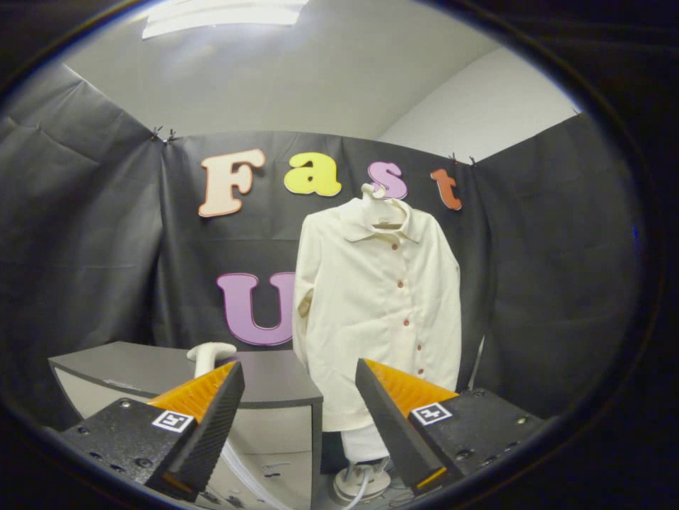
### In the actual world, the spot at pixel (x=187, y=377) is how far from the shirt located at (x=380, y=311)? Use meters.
0.430 m.

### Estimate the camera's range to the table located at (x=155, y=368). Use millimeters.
304 mm.

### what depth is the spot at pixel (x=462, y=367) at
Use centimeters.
95.4 cm.

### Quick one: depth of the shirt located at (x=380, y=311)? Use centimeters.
49.5 cm.

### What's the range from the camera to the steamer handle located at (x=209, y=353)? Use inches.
13.7 in.

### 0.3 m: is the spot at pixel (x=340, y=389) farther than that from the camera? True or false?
True.

